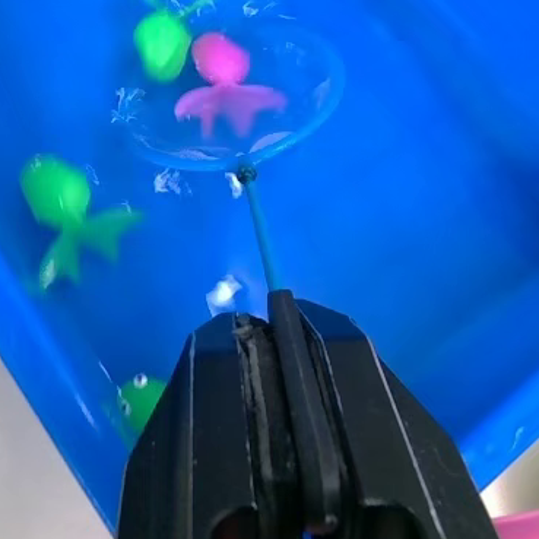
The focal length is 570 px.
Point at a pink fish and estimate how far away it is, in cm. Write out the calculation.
Position in the image: (221, 60)
Opposite edges: (189, 118), (249, 66)
Apparent size = √((249 − 189)² + (118 − 66)²) = 79 px
True size ≈ 2.6 cm
Distance from the camera = focal length × true size / apparent size = 570 × 2.6 / 79 = 18.8 cm
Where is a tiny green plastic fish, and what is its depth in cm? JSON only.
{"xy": [162, 38], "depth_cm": 17.5}
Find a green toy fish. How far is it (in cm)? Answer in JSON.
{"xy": [56, 189], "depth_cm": 16.3}
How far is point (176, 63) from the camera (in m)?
0.18
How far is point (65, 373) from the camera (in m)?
0.12
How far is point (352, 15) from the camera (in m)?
0.20
